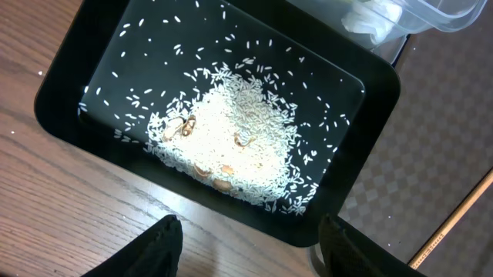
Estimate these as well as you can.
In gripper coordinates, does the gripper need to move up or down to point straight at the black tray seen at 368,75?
Up
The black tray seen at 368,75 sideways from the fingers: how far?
Right by 11.9 centimeters
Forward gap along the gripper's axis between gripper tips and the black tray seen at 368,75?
~17.7 centimeters
